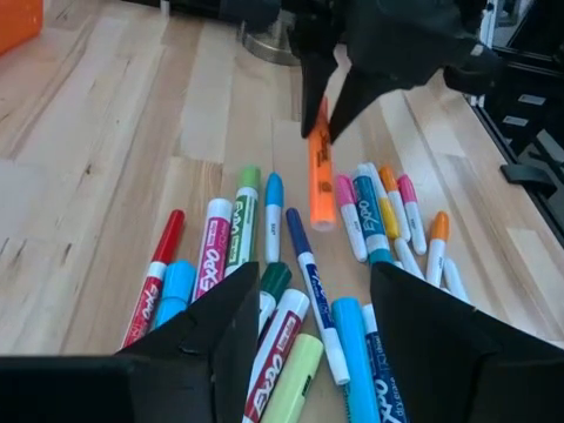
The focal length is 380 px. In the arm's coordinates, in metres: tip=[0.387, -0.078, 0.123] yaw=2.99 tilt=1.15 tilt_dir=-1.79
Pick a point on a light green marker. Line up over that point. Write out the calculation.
Light green marker: at (247, 199)
Where the gripper would land: below the picture
Offset right in the picture ≈ -0.021 m
Offset up in the picture ≈ 0.146 m
Picture right, in the arm's axes = (cos(yaw), sin(yaw)) = (cos(2.99), sin(2.99)) = (-0.989, 0.151)
Picture up, in the arm's axes = (-sin(yaw), cos(yaw)) = (-0.151, -0.989)
Move = offset right × picture right + offset up × picture up = -0.021 × (-0.989, 0.151) + 0.146 × (-0.151, -0.989) = (-0.001, -0.148) m
New position = tip + move = (0.387, -0.078) + (-0.001, -0.148) = (0.386, -0.226) m
Length of the move = √((-0.001)² + (-0.148)²) = 0.148 m
Lined up before the move (within 0.02 m)? 0.148 ≥ 0.02, so no
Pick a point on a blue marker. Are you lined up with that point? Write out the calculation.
Blue marker: at (333, 347)
Where the gripper would land: below the picture
Offset right in the picture ≈ 0.037 m
Offset up in the picture ≈ 0.040 m
Picture right, in the arm's axes = (cos(yaw), sin(yaw)) = (cos(2.99), sin(2.99)) = (-0.989, 0.151)
Picture up, in the arm's axes = (-sin(yaw), cos(yaw)) = (-0.151, -0.989)
Move = offset right × picture right + offset up × picture up = 0.037 × (-0.989, 0.151) + 0.040 × (-0.151, -0.989) = (-0.043, -0.034) m
New position = tip + move = (0.387, -0.078) + (-0.043, -0.034) = (0.344, -0.112) m
Length of the move = √((-0.043)² + (-0.034)²) = 0.055 m
Lined up (within 0.02 m)? 0.055 ≥ 0.02, so no
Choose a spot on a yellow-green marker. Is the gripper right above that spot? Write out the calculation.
Yellow-green marker: at (299, 371)
Where the gripper would land: below the picture
Offset right in the picture ≈ 0.018 m
Offset up in the picture ≈ 0.024 m
Picture right, in the arm's axes = (cos(yaw), sin(yaw)) = (cos(2.99), sin(2.99)) = (-0.989, 0.151)
Picture up, in the arm's axes = (-sin(yaw), cos(yaw)) = (-0.151, -0.989)
Move = offset right × picture right + offset up × picture up = 0.018 × (-0.989, 0.151) + 0.024 × (-0.151, -0.989) = (-0.021, -0.021) m
New position = tip + move = (0.387, -0.078) + (-0.021, -0.021) = (0.366, -0.099) m
Length of the move = √((-0.021)² + (-0.021)²) = 0.030 m
Lined up (within 0.02 m)? 0.030 ≥ 0.02, so no
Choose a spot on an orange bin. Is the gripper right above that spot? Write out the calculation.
Orange bin: at (6, 24)
Where the gripper would land: below the picture
Offset right in the picture ≈ -0.267 m
Offset up in the picture ≈ 0.314 m
Picture right, in the arm's axes = (cos(yaw), sin(yaw)) = (cos(2.99), sin(2.99)) = (-0.989, 0.151)
Picture up, in the arm's axes = (-sin(yaw), cos(yaw)) = (-0.151, -0.989)
Move = offset right × picture right + offset up × picture up = -0.267 × (-0.989, 0.151) + 0.314 × (-0.151, -0.989) = (0.217, -0.351) m
New position = tip + move = (0.387, -0.078) + (0.217, -0.351) = (0.604, -0.429) m
Length of the move = √(0.217² + (-0.351)²) = 0.413 m
Lined up (within 0.02 m)? 0.413 ≥ 0.02, so no
